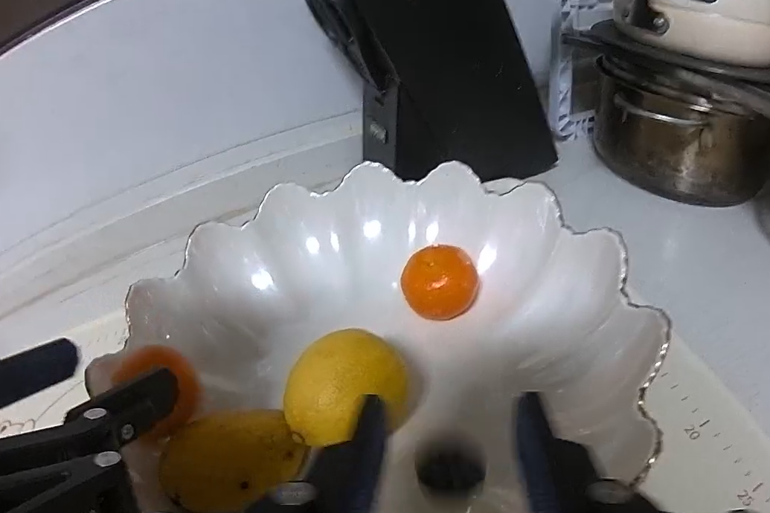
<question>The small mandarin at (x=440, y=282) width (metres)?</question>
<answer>0.046 metres</answer>
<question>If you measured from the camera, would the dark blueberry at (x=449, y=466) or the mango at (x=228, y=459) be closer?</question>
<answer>the mango</answer>
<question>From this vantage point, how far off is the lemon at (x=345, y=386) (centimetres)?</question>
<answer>19.0 centimetres</answer>
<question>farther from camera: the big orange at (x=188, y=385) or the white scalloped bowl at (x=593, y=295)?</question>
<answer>the white scalloped bowl</answer>
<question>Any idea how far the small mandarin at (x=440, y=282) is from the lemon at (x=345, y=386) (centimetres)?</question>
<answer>9.4 centimetres</answer>
